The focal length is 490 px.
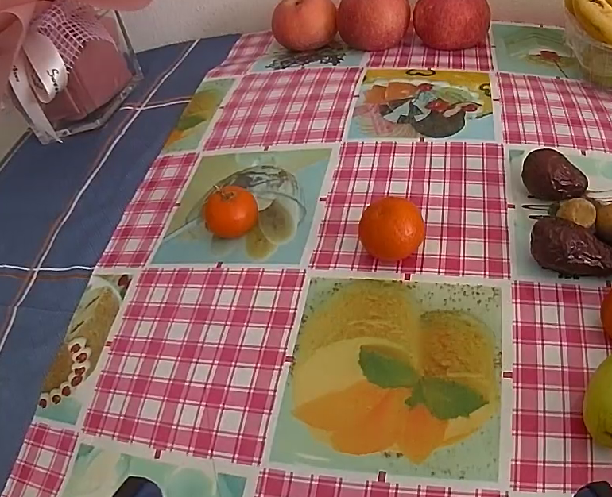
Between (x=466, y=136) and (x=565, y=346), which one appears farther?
(x=466, y=136)

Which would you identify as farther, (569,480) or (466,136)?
(466,136)

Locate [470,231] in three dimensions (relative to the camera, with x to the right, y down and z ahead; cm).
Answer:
(10.4, -1.3, 29.9)

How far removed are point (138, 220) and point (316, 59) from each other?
9.76 inches

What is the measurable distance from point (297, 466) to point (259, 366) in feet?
0.21

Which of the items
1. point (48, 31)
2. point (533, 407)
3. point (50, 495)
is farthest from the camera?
point (48, 31)

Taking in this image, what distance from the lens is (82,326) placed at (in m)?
0.32

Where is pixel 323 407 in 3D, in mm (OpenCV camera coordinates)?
(8, 82, 242)

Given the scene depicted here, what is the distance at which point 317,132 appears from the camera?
1.291 ft

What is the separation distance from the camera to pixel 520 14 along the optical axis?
1.583 feet

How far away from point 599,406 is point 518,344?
6.5cm

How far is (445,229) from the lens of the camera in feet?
0.99

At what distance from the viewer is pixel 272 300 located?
0.29 m

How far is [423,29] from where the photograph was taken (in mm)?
450

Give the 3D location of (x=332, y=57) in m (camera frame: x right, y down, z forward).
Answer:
(0.023, -0.202, 0.485)

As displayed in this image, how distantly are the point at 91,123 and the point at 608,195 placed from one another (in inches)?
20.00

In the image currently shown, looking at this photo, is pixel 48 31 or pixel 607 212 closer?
pixel 607 212

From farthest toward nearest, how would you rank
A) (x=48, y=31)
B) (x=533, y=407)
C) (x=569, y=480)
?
1. (x=48, y=31)
2. (x=533, y=407)
3. (x=569, y=480)

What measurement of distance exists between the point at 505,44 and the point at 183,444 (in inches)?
18.87

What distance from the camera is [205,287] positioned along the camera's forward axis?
0.31 meters

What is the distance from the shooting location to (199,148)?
41.9 centimetres

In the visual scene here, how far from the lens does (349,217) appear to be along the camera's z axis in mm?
327

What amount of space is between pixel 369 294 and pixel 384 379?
0.06 m
